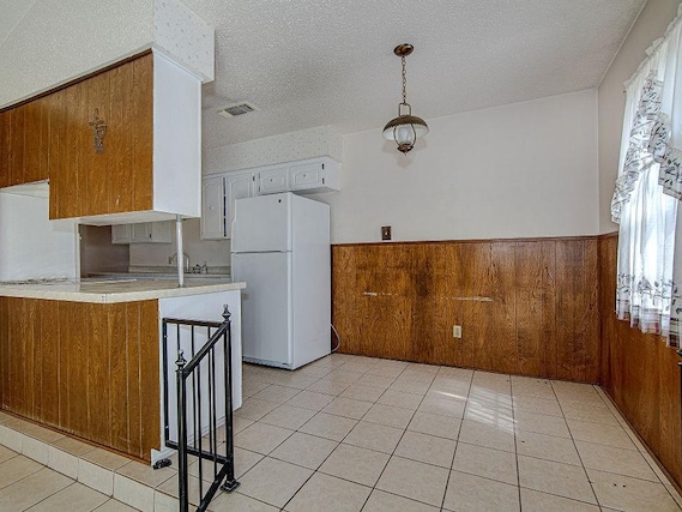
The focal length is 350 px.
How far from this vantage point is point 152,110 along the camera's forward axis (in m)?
1.82

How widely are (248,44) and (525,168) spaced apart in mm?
2498

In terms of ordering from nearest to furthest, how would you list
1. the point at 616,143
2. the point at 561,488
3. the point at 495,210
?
the point at 561,488 → the point at 616,143 → the point at 495,210

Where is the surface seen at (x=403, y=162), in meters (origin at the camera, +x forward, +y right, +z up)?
(3.70, 0.64, 0.97)

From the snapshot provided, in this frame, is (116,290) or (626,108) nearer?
(116,290)

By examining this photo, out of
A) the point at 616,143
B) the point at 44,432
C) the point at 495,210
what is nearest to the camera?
the point at 44,432

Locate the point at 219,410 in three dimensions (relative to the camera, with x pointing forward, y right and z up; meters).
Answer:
(2.23, -0.77, -0.98)

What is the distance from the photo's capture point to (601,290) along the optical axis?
2.93 metres

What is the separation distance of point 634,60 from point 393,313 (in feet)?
8.62

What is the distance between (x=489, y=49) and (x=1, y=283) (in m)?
3.56

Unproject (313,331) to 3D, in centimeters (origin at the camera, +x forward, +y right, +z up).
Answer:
(364, -29, -78)

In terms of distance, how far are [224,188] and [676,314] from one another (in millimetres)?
4160

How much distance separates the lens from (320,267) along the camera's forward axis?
381cm

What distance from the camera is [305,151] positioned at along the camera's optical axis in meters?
3.86

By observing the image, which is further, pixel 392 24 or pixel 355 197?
pixel 355 197

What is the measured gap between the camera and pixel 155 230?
16.0 feet

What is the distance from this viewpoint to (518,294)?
3.21m

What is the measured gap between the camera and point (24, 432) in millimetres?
2044

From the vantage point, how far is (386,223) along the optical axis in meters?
3.79

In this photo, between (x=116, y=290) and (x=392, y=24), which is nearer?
(x=116, y=290)

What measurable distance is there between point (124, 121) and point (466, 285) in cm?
298

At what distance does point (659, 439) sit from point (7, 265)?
163 inches

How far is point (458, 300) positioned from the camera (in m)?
3.42
